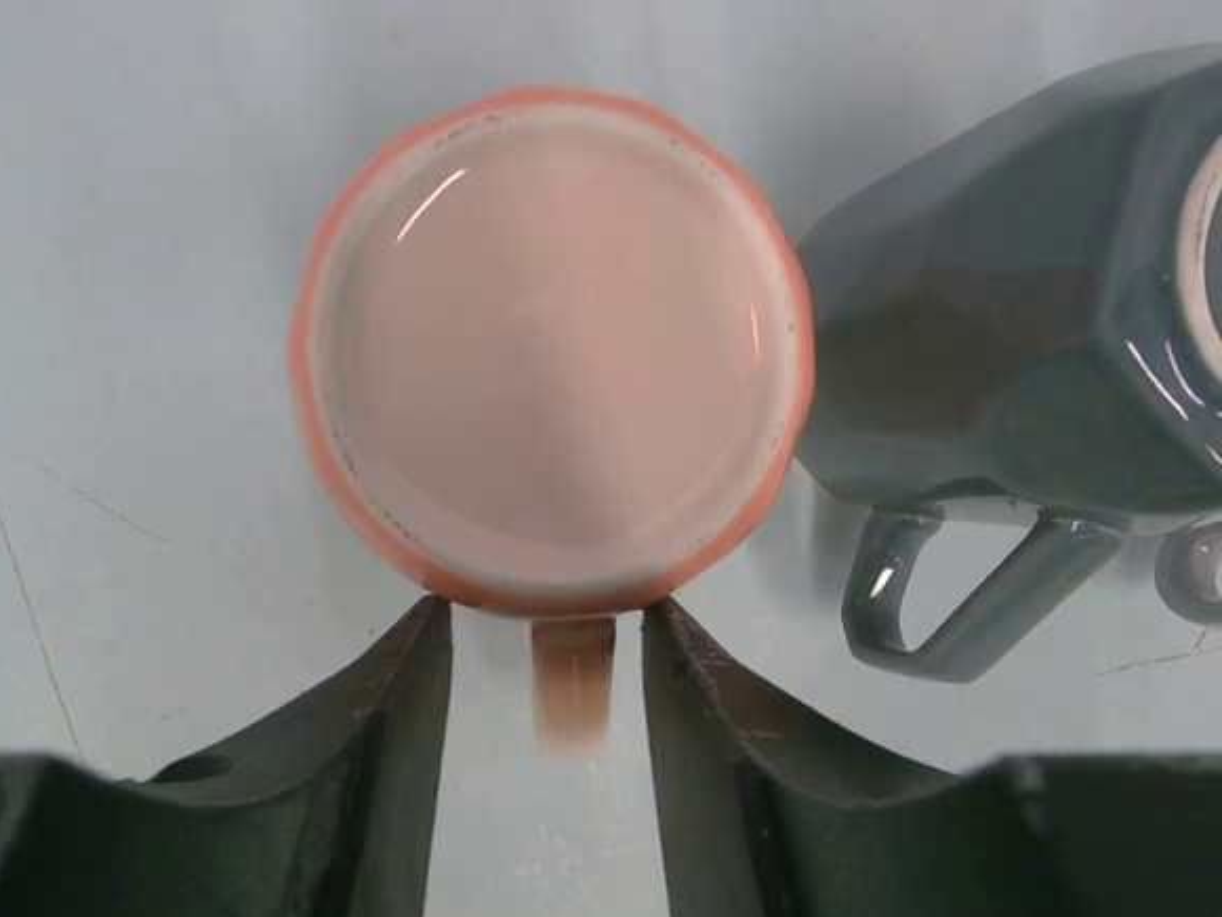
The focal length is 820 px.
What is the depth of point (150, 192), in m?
0.196
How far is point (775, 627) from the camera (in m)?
0.216
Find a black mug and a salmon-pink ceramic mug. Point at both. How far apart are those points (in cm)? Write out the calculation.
Black mug: at (1019, 345), depth: about 11.8 cm
Salmon-pink ceramic mug: at (552, 327), depth: about 11.8 cm
Offset in the image plane: about 6.8 cm
Depth offset = 11.8 - 11.8 = 0.0 cm
Distance = sqrt(offset in the image plane^2 + depth offset^2) = sqrt(6.8^2 + 0.0^2) = 6.8 cm
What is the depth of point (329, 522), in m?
0.206
